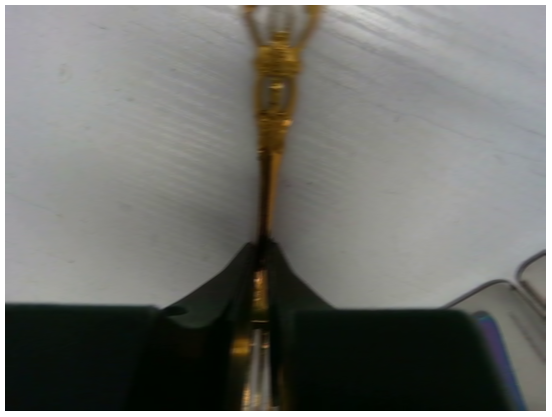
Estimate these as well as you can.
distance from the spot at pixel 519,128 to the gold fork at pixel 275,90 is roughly 91 millimeters
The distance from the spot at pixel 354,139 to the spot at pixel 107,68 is 91 millimeters.
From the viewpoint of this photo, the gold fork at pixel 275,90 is 116 millimeters away.
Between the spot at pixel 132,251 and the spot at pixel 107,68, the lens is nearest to the spot at pixel 107,68.
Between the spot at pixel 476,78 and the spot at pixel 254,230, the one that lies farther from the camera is the spot at pixel 254,230.
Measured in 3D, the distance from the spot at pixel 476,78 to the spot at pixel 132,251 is 154 millimeters.
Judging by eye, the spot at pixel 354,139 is 124 millimeters from the camera.
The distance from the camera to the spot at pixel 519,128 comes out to 121 millimeters.
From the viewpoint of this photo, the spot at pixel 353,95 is 117 millimeters away.
